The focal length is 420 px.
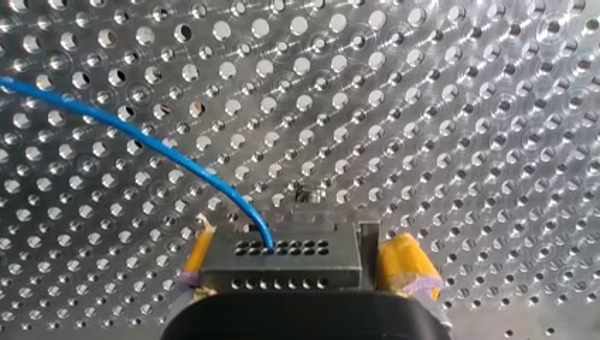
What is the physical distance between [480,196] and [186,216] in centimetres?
18.2

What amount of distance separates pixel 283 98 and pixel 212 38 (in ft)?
0.16

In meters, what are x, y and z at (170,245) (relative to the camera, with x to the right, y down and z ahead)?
(-0.085, 0.041, 0.277)

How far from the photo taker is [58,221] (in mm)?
269

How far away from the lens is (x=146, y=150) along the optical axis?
9.80 inches

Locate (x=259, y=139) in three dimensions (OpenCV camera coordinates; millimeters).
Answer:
(-24, -24, 246)

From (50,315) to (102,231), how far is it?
85 mm

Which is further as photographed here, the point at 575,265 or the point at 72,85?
the point at 575,265

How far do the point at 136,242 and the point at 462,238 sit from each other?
209mm

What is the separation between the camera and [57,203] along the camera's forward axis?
26.3 centimetres

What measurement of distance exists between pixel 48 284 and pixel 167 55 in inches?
7.09

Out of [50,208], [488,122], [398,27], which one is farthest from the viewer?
[50,208]

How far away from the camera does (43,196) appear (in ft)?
0.86

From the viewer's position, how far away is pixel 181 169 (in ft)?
0.83

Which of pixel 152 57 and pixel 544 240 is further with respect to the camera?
pixel 544 240

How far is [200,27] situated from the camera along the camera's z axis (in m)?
0.22

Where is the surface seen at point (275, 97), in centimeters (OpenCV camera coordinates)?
(-1.5, -4.7, 23.5)

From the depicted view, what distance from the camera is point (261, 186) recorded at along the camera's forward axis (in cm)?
25.8

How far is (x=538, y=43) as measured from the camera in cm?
22.3

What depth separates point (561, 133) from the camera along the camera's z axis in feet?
0.80

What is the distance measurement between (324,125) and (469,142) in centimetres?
8.4

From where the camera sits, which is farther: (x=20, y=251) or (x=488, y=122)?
(x=20, y=251)

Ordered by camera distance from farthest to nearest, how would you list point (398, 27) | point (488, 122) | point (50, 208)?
point (50, 208) > point (488, 122) > point (398, 27)
